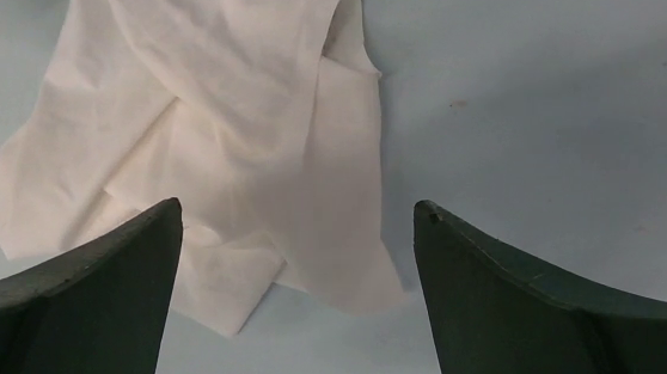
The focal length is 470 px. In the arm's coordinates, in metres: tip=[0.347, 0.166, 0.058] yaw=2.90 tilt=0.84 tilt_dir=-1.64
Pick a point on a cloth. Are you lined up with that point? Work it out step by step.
Cloth: pixel (210, 81)
Spot straight below the gripper: (313, 186)
Error right in the image ≈ -0.044 m
Error up in the image ≈ 0.043 m
Image right, in the arm's axes = (cos(yaw), sin(yaw)) = (cos(2.90), sin(2.90)) = (-0.971, 0.239)
Image up, in the arm's axes = (-sin(yaw), cos(yaw)) = (-0.239, -0.971)
Move = error right × image right + error up × image up = -0.044 × (-0.971, 0.239) + 0.043 × (-0.239, -0.971) = (0.032, -0.052) m
Goal = tip + move = (0.347, 0.166) + (0.032, -0.052) = (0.379, 0.114) m
Length of the move = √(0.032² + (-0.052)²) = 0.061 m
Lined up (within 0.02 m)? 0.061 ≥ 0.02, so no
